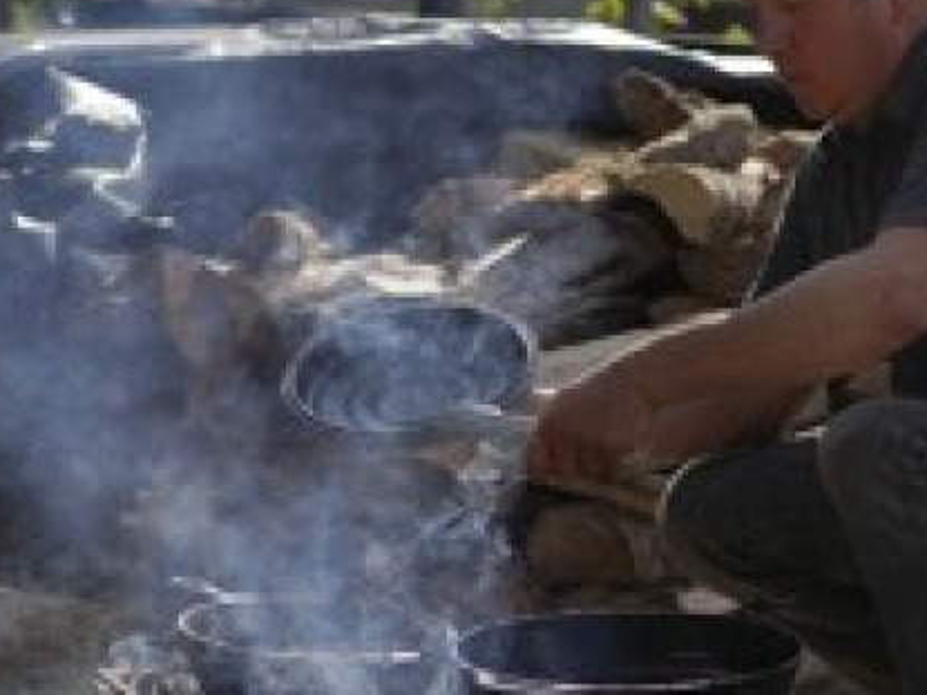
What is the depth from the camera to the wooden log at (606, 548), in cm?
664.8
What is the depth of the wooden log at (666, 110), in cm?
795.3
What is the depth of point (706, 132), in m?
7.516
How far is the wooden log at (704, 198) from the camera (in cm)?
718.4
